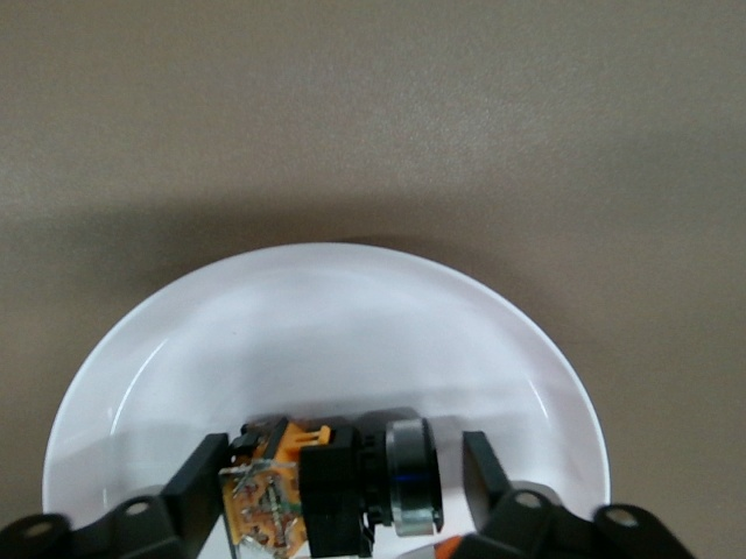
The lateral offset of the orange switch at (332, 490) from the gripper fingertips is 0.002 meters to the left.
